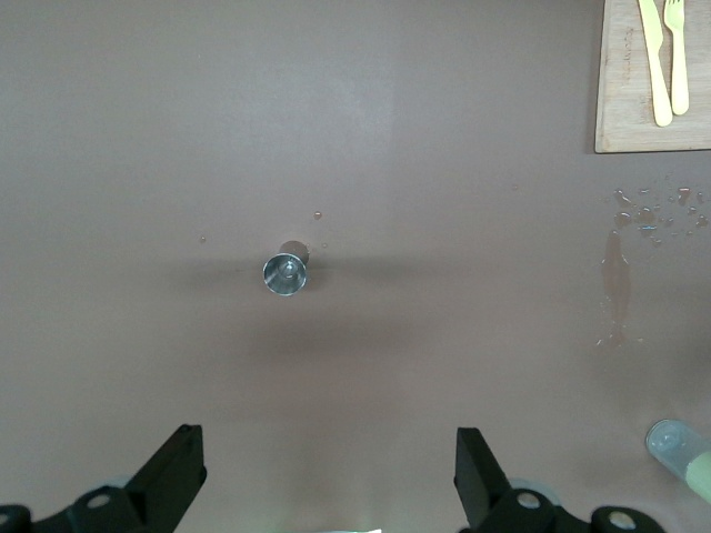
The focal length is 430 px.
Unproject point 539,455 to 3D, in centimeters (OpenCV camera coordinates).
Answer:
(29.3, 30.1, 69.6)

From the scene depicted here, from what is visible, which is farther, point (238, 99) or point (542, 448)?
point (542, 448)

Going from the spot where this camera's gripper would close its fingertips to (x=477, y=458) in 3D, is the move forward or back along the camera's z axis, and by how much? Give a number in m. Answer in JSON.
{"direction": "back", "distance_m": 0.037}

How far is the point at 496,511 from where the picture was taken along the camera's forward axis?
0.103 metres

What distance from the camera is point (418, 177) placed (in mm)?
574

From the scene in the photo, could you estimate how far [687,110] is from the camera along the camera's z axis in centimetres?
56.3

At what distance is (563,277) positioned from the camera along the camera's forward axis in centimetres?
62.5

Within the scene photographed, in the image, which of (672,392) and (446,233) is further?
(672,392)

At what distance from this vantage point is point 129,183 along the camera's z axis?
546mm

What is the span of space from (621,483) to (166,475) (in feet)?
2.743

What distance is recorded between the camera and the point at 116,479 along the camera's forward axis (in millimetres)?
641

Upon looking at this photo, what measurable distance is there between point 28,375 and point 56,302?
0.118 metres

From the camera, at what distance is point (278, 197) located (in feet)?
1.855

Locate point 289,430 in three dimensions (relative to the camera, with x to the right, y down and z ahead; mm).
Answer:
(-105, 240, 647)

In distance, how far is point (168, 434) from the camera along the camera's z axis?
632 mm

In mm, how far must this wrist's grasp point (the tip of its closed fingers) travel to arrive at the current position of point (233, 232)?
451

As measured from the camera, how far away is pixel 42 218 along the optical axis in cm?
54.7

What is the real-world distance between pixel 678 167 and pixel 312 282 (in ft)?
1.761

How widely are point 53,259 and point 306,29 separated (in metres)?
0.438

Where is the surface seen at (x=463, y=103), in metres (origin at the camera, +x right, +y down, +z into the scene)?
(0.136, -0.217, 0.556)

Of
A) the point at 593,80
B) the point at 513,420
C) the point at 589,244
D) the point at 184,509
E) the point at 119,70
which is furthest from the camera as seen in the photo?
the point at 513,420

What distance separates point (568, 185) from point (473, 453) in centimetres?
55.4

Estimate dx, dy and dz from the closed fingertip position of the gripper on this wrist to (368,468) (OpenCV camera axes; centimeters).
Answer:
(2.5, 24.8, 51.1)

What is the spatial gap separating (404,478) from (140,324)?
464 mm

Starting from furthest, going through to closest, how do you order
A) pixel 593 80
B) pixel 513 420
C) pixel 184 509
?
pixel 513 420, pixel 593 80, pixel 184 509

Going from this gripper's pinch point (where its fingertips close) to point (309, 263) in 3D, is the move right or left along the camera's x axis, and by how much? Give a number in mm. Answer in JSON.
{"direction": "left", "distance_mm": 58}

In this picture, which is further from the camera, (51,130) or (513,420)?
(513,420)
